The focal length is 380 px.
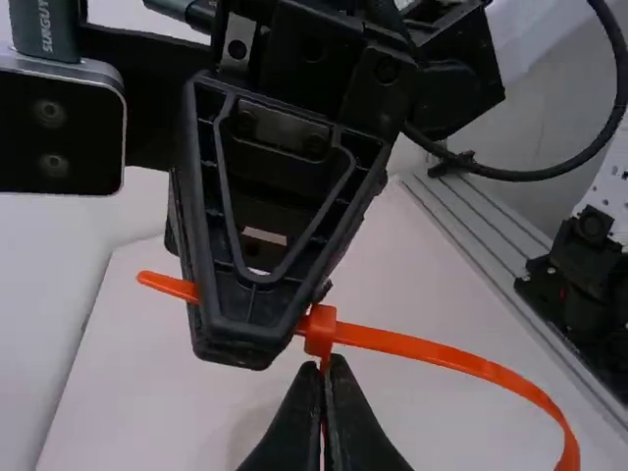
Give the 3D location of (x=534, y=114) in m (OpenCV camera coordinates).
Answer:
(0.533, -0.315, 0.956)

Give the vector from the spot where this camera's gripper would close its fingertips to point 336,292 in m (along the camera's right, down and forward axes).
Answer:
(0.022, 0.056, 0.552)

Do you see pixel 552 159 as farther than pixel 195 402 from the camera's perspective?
Yes

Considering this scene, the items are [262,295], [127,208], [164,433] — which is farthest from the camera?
[127,208]

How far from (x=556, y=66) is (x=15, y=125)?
1.078 meters

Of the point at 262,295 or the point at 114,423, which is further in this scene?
the point at 114,423

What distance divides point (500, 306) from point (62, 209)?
0.808 m

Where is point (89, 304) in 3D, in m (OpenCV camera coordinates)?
(-0.450, 0.126, 0.735)

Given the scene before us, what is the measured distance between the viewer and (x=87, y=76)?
11.6 centimetres

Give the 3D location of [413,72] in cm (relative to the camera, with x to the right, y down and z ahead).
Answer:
(2.9, -5.3, 12.0)

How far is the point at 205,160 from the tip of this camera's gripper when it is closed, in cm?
6.3

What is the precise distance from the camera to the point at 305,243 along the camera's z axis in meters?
0.089

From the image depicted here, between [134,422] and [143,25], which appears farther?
[143,25]

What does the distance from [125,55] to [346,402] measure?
0.135 metres

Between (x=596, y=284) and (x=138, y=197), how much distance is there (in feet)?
2.725

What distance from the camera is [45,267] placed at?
2.115ft

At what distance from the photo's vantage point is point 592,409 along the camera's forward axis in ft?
1.410

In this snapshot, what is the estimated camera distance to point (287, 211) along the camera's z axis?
0.412ft

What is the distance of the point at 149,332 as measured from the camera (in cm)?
64.1

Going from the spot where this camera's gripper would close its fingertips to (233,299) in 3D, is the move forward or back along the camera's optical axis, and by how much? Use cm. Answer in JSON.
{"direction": "back", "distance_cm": 1.8}

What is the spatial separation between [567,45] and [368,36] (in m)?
0.999

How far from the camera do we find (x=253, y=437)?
1.476 feet

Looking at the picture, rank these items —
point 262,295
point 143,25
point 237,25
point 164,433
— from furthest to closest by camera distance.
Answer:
point 143,25
point 164,433
point 237,25
point 262,295

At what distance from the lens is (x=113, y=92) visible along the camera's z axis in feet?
0.391

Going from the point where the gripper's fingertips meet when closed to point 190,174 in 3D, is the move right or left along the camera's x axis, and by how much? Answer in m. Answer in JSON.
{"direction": "left", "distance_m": 0.033}

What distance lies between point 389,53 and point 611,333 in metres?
0.472

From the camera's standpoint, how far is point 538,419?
0.431 m
